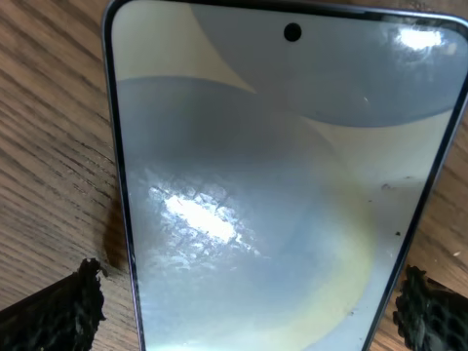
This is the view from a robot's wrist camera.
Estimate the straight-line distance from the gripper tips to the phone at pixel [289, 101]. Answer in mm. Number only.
57
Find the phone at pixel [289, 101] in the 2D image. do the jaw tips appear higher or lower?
lower
